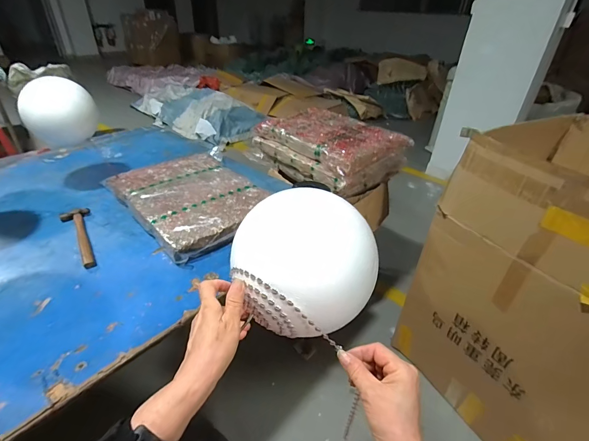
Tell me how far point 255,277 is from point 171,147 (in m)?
1.284

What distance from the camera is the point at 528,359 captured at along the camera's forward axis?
2.964ft

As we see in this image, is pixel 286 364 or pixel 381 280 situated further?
pixel 381 280

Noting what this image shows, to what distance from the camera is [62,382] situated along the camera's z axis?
1.774 feet

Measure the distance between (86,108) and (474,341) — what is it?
4.623 feet

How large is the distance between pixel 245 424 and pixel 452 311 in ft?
2.754

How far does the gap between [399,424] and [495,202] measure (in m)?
0.749

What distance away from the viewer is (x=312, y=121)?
1.364m

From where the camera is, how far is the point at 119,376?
56.9cm

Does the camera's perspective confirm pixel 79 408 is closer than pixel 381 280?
Yes

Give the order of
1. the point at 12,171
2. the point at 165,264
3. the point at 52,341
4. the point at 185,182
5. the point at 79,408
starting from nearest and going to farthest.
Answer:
the point at 79,408 < the point at 52,341 < the point at 165,264 < the point at 185,182 < the point at 12,171

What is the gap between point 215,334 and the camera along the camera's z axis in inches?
13.06

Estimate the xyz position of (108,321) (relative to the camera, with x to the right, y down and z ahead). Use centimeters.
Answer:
(-37.7, 20.5, 65.1)

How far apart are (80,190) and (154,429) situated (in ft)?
3.515

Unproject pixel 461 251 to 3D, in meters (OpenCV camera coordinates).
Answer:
(0.506, 0.095, 0.974)

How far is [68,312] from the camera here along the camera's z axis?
2.197 feet

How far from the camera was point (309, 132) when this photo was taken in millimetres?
1275

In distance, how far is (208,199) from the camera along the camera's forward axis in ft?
3.138

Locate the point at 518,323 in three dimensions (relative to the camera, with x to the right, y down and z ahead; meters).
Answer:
(0.622, 0.287, 0.891)

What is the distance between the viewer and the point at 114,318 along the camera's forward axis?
0.658m

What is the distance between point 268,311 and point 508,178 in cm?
75.6

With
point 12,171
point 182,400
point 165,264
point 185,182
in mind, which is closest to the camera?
point 182,400

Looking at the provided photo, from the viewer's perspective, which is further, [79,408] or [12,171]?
[12,171]
